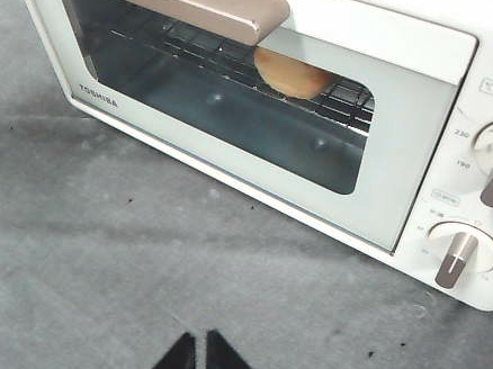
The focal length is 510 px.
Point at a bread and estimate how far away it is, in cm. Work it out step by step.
Position in the image: (293, 77)
Edge pixels: (256, 64), (323, 89)
Size in pixels = √((323 - 256)² + (89 - 64)²) = 72 px
Actual size ≈ 4.5 cm
Depth = focal length · actual size / size in pixels = 510 · 4.5 / 72 = 31.9 cm
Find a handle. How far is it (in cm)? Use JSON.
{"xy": [235, 14], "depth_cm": 22.9}
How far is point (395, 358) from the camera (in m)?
0.323
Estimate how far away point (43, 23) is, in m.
0.392
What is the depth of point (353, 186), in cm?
29.8
